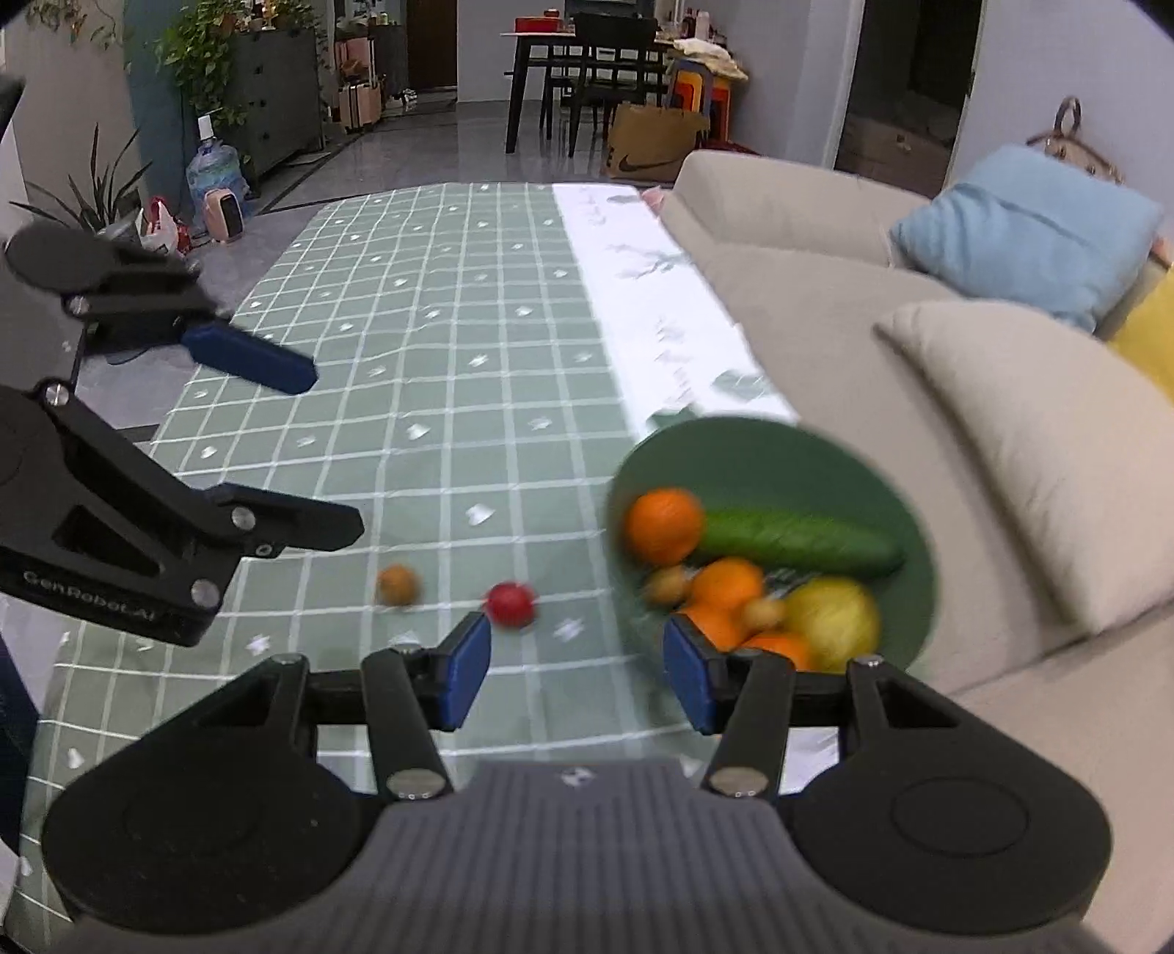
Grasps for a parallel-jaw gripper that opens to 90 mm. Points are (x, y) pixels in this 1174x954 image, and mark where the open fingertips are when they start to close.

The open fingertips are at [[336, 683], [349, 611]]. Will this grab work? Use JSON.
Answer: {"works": false, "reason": "misses"}

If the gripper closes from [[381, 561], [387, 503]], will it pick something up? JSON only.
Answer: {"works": false, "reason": "misses"}

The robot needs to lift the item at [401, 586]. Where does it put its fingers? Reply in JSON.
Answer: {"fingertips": [[409, 628], [409, 561]]}

